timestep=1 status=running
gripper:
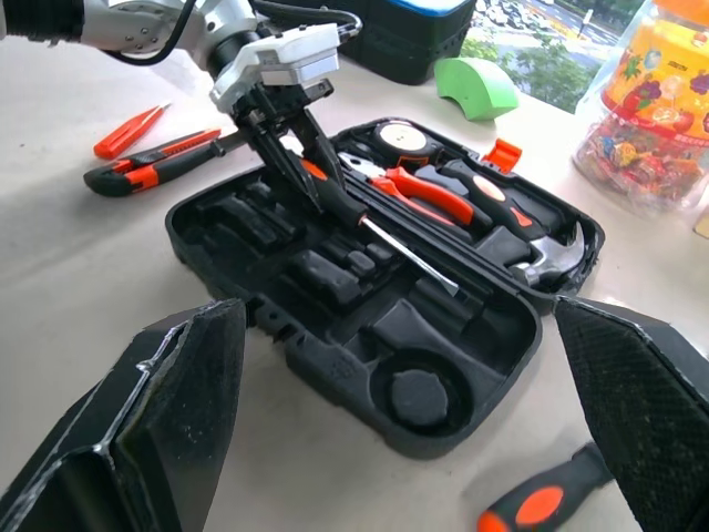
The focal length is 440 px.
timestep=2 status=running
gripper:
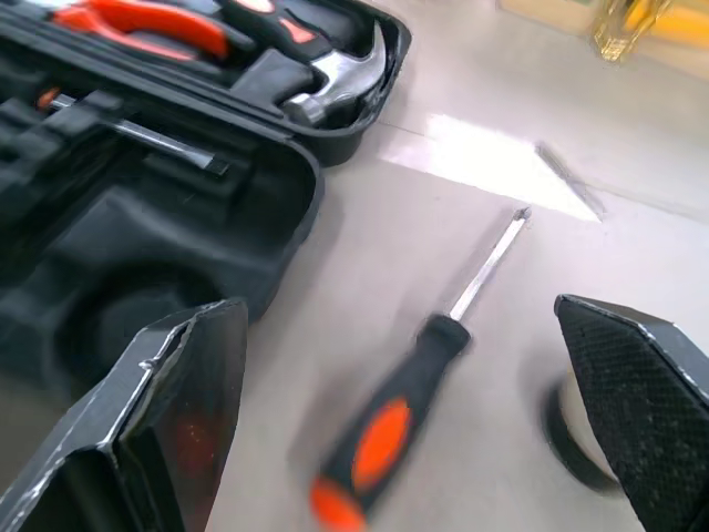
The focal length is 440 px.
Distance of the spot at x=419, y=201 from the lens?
23.9 centimetres

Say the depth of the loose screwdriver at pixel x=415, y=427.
16.8 centimetres

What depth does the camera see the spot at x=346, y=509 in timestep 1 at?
21.3 centimetres

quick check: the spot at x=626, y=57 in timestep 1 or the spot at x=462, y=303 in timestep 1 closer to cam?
the spot at x=462, y=303 in timestep 1

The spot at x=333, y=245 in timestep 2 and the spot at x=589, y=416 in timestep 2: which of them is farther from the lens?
the spot at x=333, y=245 in timestep 2

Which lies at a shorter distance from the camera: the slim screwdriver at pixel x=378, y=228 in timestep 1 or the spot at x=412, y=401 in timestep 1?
the spot at x=412, y=401 in timestep 1

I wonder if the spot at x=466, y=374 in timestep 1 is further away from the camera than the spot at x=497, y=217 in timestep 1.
no

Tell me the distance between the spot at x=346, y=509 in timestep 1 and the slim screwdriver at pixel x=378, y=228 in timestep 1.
18.5 centimetres

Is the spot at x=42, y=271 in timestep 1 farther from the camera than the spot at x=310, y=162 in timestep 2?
yes

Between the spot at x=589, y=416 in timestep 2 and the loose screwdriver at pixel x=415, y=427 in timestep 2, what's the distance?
9.0 centimetres

